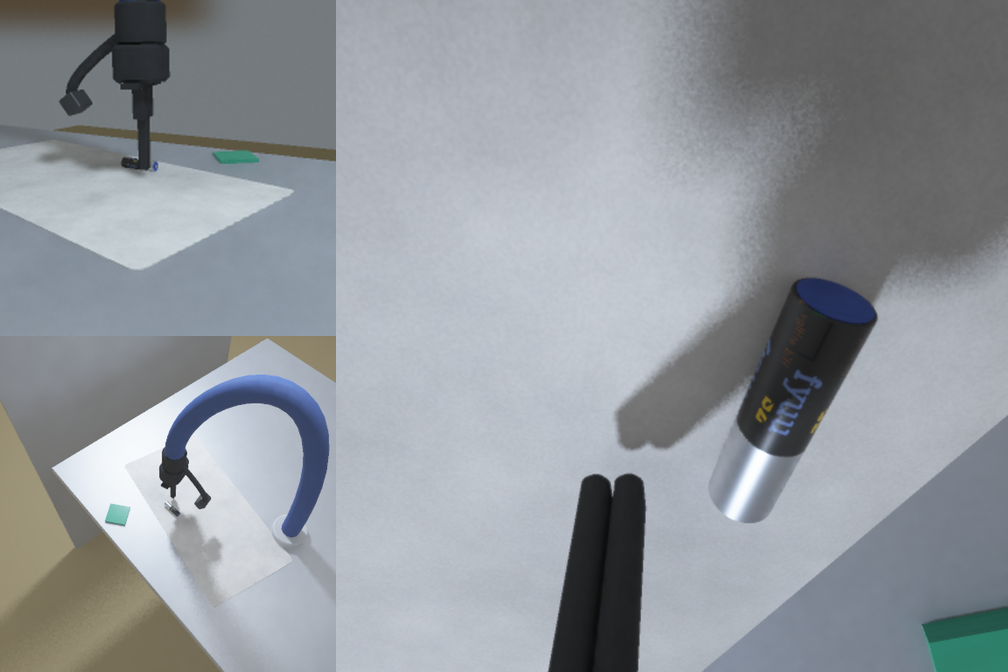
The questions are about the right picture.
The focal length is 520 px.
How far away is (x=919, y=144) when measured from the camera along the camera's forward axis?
0.248ft

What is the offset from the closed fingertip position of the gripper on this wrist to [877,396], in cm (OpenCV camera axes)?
(5.3, -1.9, 0.0)

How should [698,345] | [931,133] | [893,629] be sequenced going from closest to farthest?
[931,133] → [698,345] → [893,629]

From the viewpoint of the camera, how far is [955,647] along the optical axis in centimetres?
15.8

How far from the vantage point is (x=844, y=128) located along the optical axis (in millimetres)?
74

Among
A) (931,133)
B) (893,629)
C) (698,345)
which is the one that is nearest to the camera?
(931,133)

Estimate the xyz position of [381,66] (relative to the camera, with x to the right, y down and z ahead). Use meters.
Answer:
(-0.039, -0.036, 0.069)

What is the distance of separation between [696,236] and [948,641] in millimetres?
152

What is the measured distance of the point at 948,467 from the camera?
0.389 ft

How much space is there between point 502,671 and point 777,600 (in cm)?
9.8

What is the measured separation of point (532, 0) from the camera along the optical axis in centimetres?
6.5

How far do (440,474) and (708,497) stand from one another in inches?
2.42

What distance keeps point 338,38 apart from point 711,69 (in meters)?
0.049

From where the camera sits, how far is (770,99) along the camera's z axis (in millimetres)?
72

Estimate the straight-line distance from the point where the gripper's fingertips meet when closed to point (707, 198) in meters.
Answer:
0.060

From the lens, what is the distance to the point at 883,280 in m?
0.089

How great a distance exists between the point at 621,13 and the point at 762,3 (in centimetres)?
1.8

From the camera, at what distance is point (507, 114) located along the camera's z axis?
0.073 meters

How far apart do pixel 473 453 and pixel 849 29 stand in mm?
104

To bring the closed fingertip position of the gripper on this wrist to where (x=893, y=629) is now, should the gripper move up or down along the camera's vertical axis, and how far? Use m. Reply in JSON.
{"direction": "down", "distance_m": 0.061}

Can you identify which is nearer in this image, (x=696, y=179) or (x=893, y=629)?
(x=696, y=179)

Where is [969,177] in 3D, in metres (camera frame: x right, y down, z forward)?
(0.045, -0.024, 0.079)

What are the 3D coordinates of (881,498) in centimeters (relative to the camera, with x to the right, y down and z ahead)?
(5.0, 3.9, 12.3)

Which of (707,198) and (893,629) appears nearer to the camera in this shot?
(707,198)

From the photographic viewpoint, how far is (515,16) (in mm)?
66

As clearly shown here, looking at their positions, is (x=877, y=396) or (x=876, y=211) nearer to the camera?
(x=876, y=211)
